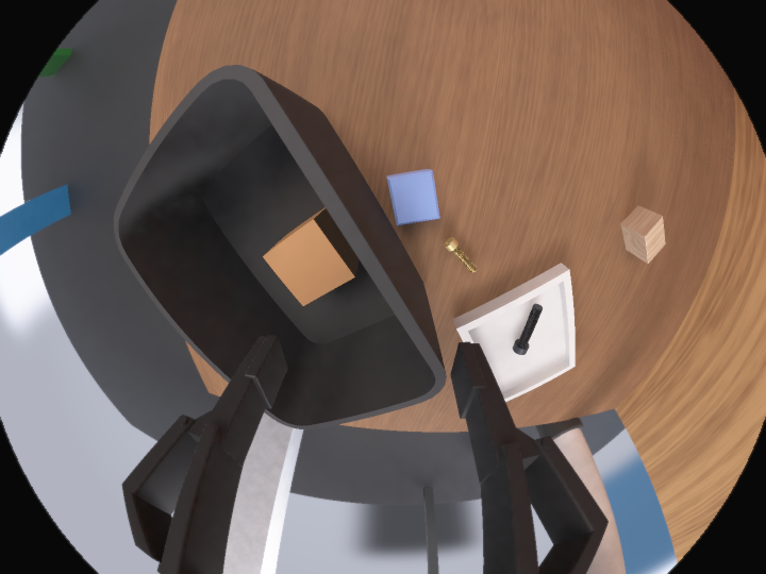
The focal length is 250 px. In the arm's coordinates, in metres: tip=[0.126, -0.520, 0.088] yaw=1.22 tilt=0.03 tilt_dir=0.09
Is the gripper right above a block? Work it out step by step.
Block: at (313, 258)
Where the gripper would land: (373, 287)
Error right in the image ≈ -0.032 m
Error up in the image ≈ 0.041 m
Image right, in the arm's axes = (cos(yaw), sin(yaw)) = (cos(1.22), sin(1.22)) = (0.344, 0.939)
Image up, in the arm's axes = (-sin(yaw), cos(yaw)) = (-0.939, 0.344)
Move = error right × image right + error up × image up = -0.032 × (0.344, 0.939) + 0.041 × (-0.939, 0.344) = (-0.050, -0.016) m
New position = tip + move = (0.126, -0.520) + (-0.050, -0.016) = (0.076, -0.536) m
Distance to move = √((-0.050)² + (-0.016)²) = 0.052 m
Lined up (within 0.02 m)? 0.052 ≥ 0.02, so no
